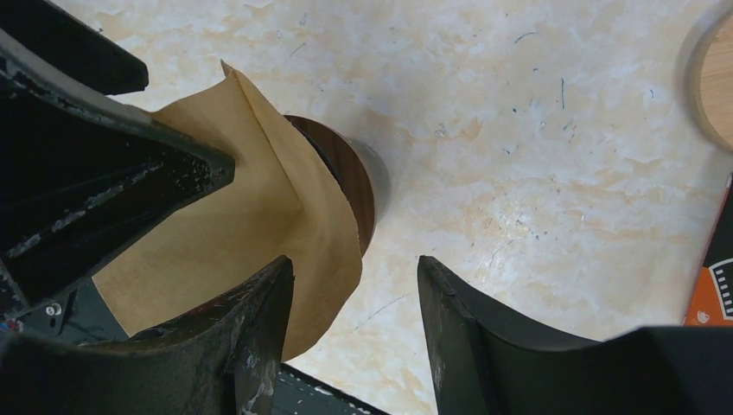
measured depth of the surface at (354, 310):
35.6 cm
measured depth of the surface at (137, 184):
11.7 cm
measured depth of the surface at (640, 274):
31.2 cm
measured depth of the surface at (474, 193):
32.4 cm
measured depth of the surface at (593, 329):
32.4 cm
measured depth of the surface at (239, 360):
8.2 cm
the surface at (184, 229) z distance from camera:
15.8 cm
